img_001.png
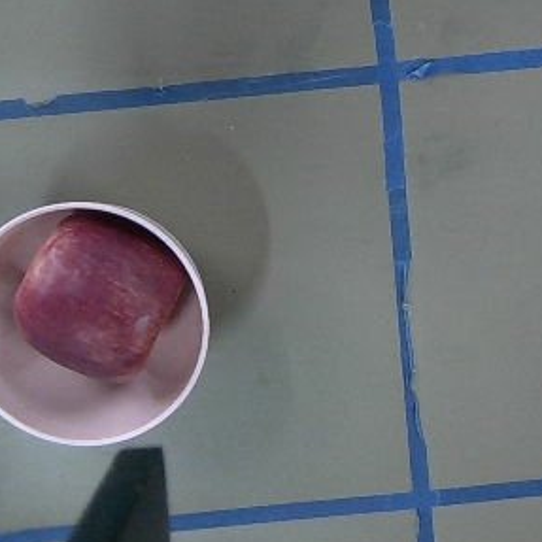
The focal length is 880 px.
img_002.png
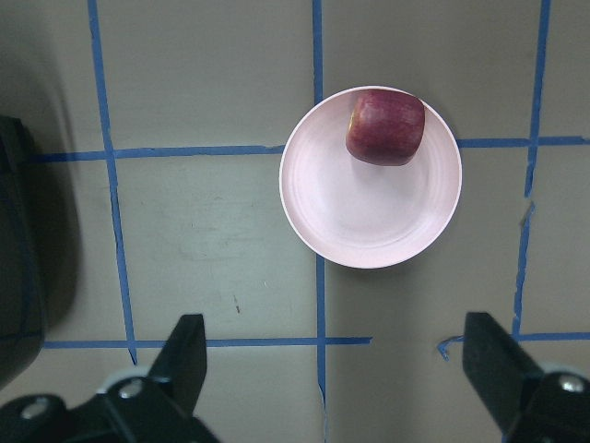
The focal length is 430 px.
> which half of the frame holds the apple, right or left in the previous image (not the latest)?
Left
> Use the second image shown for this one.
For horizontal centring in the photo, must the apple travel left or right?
Left
